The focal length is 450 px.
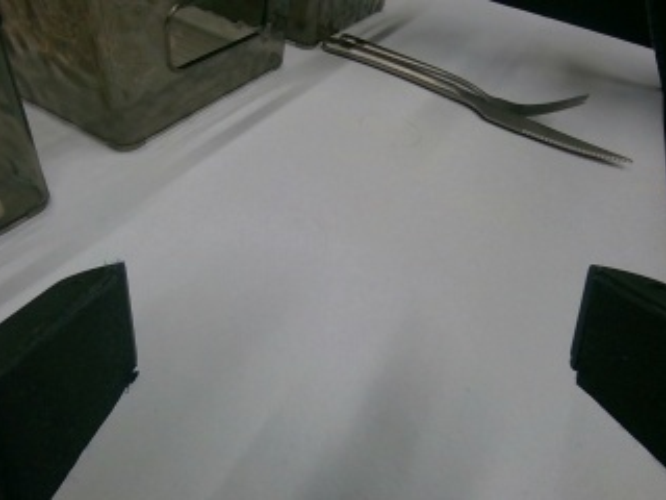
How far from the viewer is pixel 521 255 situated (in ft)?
0.740

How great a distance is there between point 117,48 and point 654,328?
214 mm

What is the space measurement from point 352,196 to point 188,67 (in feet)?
0.362

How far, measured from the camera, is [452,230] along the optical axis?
9.03 inches

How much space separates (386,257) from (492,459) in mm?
91

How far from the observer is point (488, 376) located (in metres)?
0.175

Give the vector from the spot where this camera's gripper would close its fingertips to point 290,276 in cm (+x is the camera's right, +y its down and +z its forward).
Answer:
(-2.3, 0.3, 7.7)

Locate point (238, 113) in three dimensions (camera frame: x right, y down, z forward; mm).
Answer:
(-57, -82, 268)

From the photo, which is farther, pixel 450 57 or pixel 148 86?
pixel 450 57

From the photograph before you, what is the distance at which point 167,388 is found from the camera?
148 mm

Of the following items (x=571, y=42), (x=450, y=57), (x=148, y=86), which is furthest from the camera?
(x=571, y=42)

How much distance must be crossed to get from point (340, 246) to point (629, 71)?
1.245ft

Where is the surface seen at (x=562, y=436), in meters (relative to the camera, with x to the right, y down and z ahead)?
(0.082, 0.066, 0.163)

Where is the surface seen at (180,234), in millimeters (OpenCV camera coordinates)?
(-67, -7, 196)

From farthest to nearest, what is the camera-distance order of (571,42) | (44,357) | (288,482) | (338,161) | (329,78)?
1. (571,42)
2. (329,78)
3. (338,161)
4. (288,482)
5. (44,357)

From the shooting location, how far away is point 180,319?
0.548 ft

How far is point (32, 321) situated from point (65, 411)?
0.014 meters

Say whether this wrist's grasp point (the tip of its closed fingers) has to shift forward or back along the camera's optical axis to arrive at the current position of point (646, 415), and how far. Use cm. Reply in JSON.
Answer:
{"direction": "back", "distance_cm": 3.6}

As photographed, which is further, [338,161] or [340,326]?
[338,161]

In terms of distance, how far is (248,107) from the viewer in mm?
275

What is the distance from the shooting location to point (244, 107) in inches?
10.78

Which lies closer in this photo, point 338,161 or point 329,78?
point 338,161

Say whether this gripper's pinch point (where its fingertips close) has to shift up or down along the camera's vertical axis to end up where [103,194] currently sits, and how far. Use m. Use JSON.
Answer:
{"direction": "up", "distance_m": 0.033}

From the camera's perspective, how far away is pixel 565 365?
0.605 feet

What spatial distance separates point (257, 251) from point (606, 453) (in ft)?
0.497

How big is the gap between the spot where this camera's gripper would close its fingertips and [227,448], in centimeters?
7.1

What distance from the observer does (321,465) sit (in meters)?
0.141
